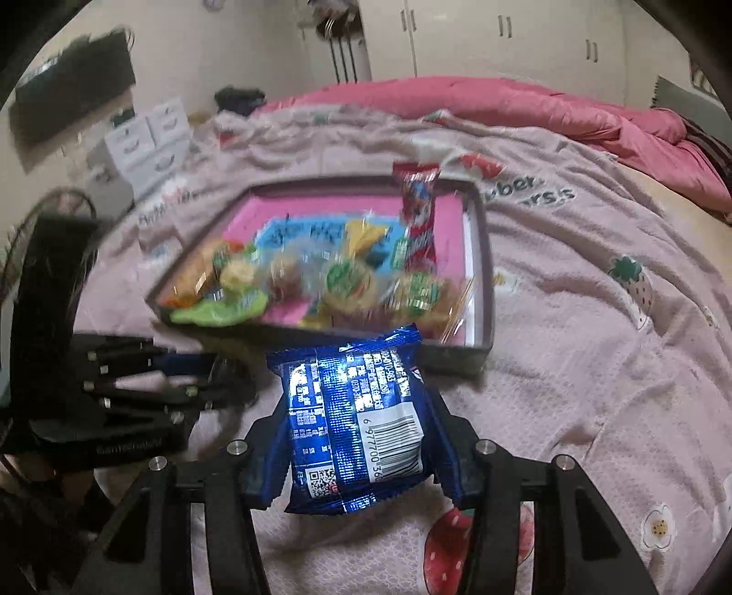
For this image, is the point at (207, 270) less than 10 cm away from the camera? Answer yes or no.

No

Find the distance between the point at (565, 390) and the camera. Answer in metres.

~0.128 m

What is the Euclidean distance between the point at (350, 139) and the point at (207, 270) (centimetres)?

~37.7 cm

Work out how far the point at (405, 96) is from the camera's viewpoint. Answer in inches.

~20.6 in

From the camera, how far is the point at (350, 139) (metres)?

~0.443 m

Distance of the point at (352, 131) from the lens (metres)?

~0.481 m

